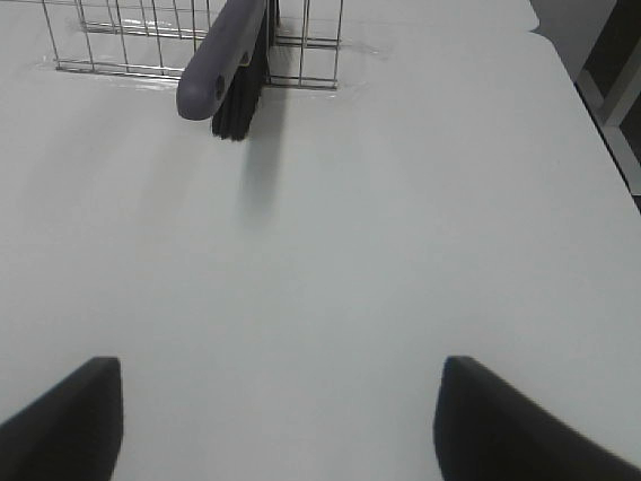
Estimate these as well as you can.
Q1. left or right of the gripper, the brush at 224,79? Reply in plain English.
A1. To reach the brush at 224,79, the hand has to go left.

Q2. What is the depth value of the brush at 224,79? Roughly is fine. Reply in plain English.
A2. The brush at 224,79 lies at roughly 39 cm from the camera.

Q3. how far is the brush at 224,79 off the gripper line vertically in the hand cam
Roughly is fine. Reply in plain English.
A3. In the wrist camera image, the vertical offset of the brush at 224,79 from the gripper's pointing line is 4 cm up.

